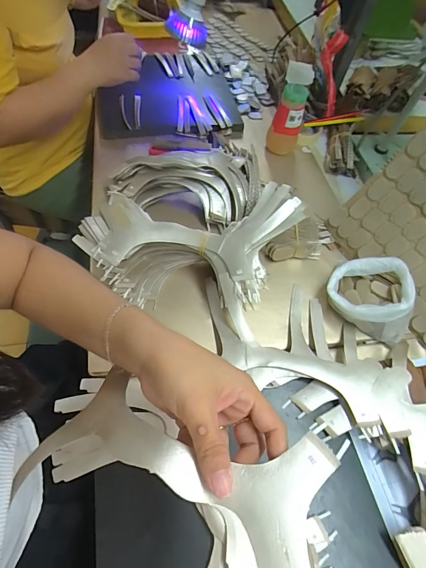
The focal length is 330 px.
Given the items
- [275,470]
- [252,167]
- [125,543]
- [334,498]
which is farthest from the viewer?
[252,167]

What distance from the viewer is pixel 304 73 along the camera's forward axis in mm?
575

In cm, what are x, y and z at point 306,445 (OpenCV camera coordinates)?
(6.5, 11.2, 22.7)

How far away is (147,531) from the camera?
1.107ft

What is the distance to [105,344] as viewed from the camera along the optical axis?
0.917 feet

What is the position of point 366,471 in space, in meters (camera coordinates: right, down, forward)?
(0.187, 0.228, 0.398)

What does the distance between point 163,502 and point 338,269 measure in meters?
0.394

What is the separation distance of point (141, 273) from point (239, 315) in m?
0.158

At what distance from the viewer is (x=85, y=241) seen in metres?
0.542

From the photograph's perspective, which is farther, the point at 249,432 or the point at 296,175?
the point at 296,175

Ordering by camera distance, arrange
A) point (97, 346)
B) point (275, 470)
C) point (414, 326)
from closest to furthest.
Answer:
point (275, 470) < point (97, 346) < point (414, 326)

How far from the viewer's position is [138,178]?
582 mm

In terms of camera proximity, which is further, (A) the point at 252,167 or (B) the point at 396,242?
(A) the point at 252,167

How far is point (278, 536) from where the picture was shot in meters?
0.202

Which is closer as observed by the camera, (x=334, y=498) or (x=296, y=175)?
(x=334, y=498)

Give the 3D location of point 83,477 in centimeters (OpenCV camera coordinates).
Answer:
(-14.2, 21.2, 35.8)

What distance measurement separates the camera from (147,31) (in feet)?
3.001

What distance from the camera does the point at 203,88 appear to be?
809mm

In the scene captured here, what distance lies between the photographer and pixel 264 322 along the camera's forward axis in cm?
50.3

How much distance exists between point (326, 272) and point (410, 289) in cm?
13.1

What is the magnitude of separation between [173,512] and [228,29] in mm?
1215

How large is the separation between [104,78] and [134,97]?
0.320ft

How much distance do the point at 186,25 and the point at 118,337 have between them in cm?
64.1
